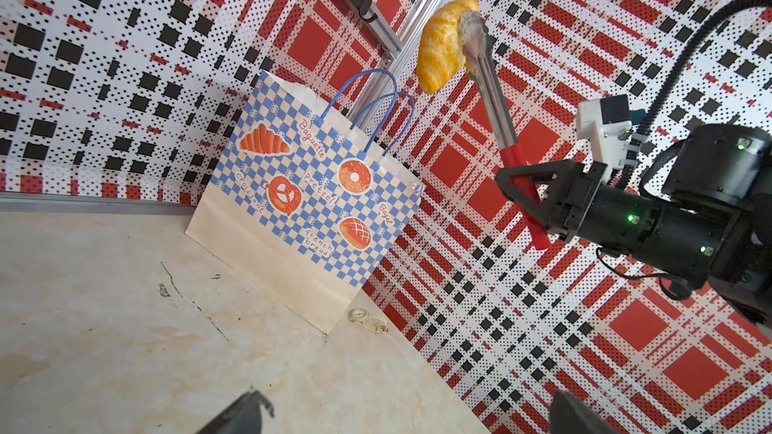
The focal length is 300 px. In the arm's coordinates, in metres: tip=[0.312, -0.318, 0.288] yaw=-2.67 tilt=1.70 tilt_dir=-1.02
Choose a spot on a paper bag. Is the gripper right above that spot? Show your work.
Paper bag: at (304, 195)
Spot straight below the gripper: below the picture
Error right in the picture ≈ -0.113 m
Error up in the picture ≈ 0.365 m
Picture right, in the arm's axes = (cos(yaw), sin(yaw)) = (cos(-2.67), sin(-2.67)) = (-0.891, -0.454)
Picture up, in the arm's axes = (-sin(yaw), cos(yaw)) = (0.454, -0.891)
Move = error right × picture right + error up × picture up = -0.113 × (-0.891, -0.454) + 0.365 × (0.454, -0.891) = (0.266, -0.274) m
Goal = tip + move = (0.312, -0.318) + (0.266, -0.274) = (0.578, -0.592) m
Distance to move = √(0.266² + (-0.274)²) = 0.382 m
Lined up (within 0.02 m)? 0.382 ≥ 0.02, so no
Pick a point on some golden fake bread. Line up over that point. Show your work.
Golden fake bread: at (439, 46)
Spot straight below the gripper: below the picture
Error right in the picture ≈ -0.061 m
Error up in the picture ≈ 0.368 m
Picture right, in the arm's axes = (cos(yaw), sin(yaw)) = (cos(-2.67), sin(-2.67)) = (-0.891, -0.454)
Picture up, in the arm's axes = (-sin(yaw), cos(yaw)) = (0.454, -0.891)
Move = error right × picture right + error up × picture up = -0.061 × (-0.891, -0.454) + 0.368 × (0.454, -0.891) = (0.221, -0.300) m
Goal = tip + move = (0.312, -0.318) + (0.221, -0.300) = (0.533, -0.618) m
Distance to move = √(0.221² + (-0.300)²) = 0.373 m
Lined up before the move (within 0.02 m)? 0.373 ≥ 0.02, so no
